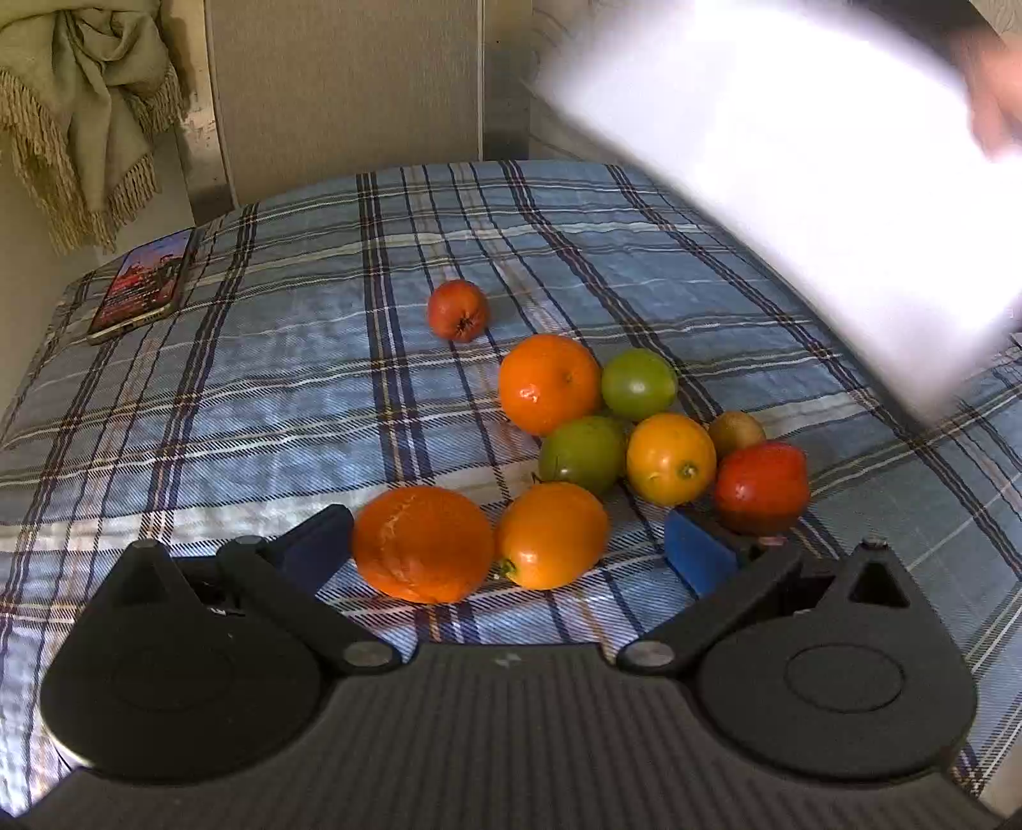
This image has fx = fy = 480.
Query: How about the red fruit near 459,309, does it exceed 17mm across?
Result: yes
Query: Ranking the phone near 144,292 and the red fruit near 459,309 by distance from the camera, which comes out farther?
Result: The phone, it's more distant.
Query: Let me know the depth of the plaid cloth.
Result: About 206mm.
